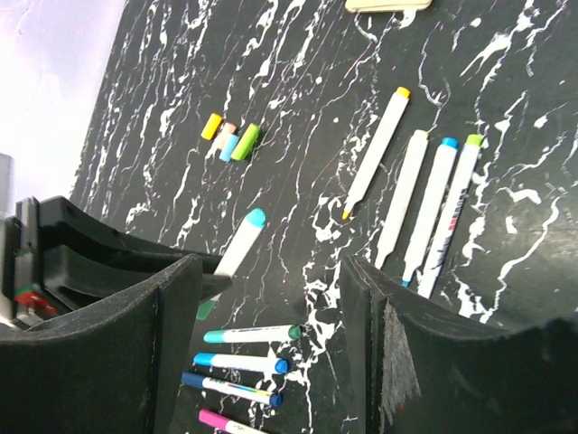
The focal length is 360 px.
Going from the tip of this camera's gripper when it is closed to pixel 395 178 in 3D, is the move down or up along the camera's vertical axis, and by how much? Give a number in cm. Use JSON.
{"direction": "up", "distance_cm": 5.0}

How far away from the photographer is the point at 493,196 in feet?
0.769

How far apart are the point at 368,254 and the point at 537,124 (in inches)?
5.66

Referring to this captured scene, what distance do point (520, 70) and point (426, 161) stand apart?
81mm

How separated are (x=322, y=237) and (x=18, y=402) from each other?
0.272 m

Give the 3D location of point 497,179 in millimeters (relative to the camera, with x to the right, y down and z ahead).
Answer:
(138, -27, 234)

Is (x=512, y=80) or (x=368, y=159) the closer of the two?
(x=512, y=80)

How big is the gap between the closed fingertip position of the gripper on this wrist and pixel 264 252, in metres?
0.206

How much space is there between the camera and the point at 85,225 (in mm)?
200

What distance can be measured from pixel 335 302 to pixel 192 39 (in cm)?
40.3

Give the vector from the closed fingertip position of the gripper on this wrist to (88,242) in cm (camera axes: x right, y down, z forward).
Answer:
(-10.5, -0.4, 4.9)

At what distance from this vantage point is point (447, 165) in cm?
24.8

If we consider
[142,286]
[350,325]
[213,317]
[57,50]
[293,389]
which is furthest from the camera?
[57,50]

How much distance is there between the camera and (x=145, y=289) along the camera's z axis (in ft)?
0.325

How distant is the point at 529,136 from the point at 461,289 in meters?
0.109

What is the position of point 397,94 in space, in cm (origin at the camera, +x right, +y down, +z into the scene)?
(8.4, -9.7, 27.4)

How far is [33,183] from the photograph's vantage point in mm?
655

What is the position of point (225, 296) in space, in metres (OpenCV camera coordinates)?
(-0.069, 0.081, 0.380)

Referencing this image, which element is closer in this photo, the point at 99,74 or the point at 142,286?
the point at 142,286

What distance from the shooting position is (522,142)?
228mm

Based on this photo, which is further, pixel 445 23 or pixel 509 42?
pixel 445 23

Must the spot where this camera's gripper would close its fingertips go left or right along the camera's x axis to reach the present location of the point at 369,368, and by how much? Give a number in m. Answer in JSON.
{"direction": "right", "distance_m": 0.031}

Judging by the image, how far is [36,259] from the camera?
0.168m

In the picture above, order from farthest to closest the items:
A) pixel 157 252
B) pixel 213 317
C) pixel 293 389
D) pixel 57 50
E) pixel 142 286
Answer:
pixel 57 50
pixel 213 317
pixel 293 389
pixel 157 252
pixel 142 286

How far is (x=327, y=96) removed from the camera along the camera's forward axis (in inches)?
12.96

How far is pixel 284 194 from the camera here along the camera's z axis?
0.346m

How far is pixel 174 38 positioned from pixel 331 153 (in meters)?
0.347
